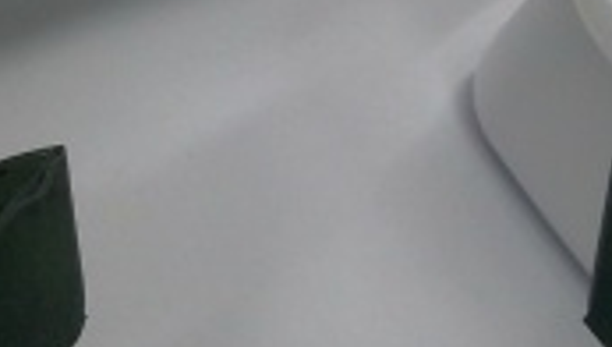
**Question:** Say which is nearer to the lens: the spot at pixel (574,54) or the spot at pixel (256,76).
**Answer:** The spot at pixel (574,54).

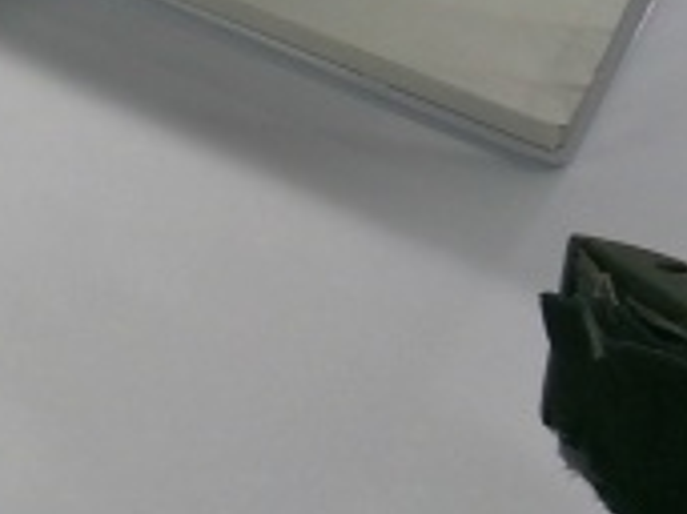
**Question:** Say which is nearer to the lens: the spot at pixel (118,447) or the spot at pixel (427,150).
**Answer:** The spot at pixel (118,447).

